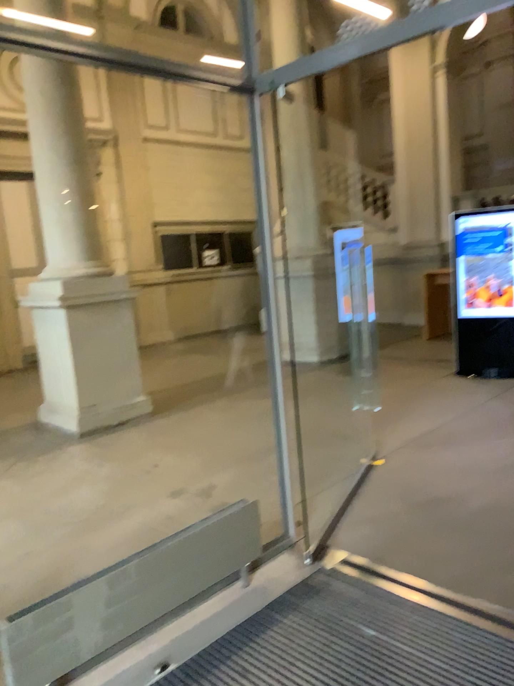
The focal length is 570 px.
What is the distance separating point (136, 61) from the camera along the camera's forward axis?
2260 mm

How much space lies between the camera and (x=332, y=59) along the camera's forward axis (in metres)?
2.38

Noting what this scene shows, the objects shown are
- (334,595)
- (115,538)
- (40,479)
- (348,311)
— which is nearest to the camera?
(334,595)

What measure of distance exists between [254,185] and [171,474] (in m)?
2.29

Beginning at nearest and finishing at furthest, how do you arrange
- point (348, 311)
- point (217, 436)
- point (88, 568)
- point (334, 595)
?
1. point (334, 595)
2. point (88, 568)
3. point (348, 311)
4. point (217, 436)

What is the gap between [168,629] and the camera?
2.38 meters

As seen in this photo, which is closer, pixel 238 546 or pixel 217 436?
pixel 238 546

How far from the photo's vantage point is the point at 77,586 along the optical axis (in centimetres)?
207

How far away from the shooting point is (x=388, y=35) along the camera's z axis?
2209 millimetres

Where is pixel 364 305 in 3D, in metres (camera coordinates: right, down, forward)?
(0.73, -0.25, 3.94)

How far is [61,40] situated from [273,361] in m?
1.64

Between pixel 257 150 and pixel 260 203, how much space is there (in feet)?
0.85

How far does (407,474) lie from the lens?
3789mm

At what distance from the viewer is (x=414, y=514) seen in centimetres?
322

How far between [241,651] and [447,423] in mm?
3015

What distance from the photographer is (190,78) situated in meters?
2.45

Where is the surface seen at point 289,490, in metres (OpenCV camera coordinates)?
(0.18, 0.85, 3.24)

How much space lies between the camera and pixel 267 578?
2.70m

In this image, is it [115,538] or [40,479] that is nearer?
[115,538]

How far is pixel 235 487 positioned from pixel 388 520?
109 centimetres

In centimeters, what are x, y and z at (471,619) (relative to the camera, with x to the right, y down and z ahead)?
(86, 112, 230)

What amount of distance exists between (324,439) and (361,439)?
0.98 ft
